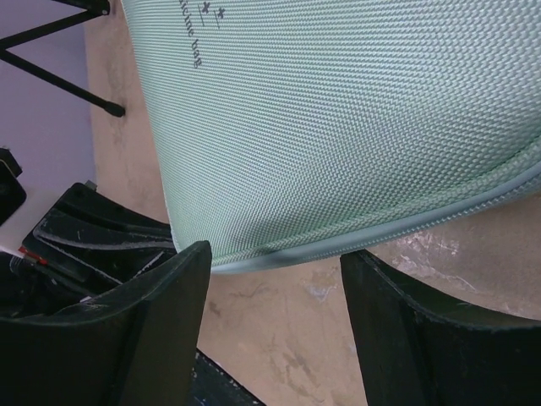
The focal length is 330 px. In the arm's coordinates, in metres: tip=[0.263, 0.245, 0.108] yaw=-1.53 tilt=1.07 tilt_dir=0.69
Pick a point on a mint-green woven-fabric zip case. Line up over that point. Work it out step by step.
Mint-green woven-fabric zip case: pixel (324, 128)
Spot straight below the gripper: (274, 248)
Error right in the image: about 0.032 m
Error up in the image: about 0.050 m
Image right, in the arm's axes = (cos(yaw), sin(yaw)) = (cos(-1.53), sin(-1.53)) = (0.041, -0.999)
Image up, in the arm's axes = (-sin(yaw), cos(yaw)) = (0.999, 0.041)
Move = error right * image right + error up * image up = 0.032 * (0.041, -0.999) + 0.050 * (0.999, 0.041) = (0.051, -0.030) m
Goal = tip + move = (0.263, 0.245) + (0.051, -0.030) = (0.314, 0.215) m
Distance to move = sqrt(0.051^2 + (-0.030)^2) = 0.059 m
Already lined up (within 0.02 m)? 0.059 >= 0.02, so no
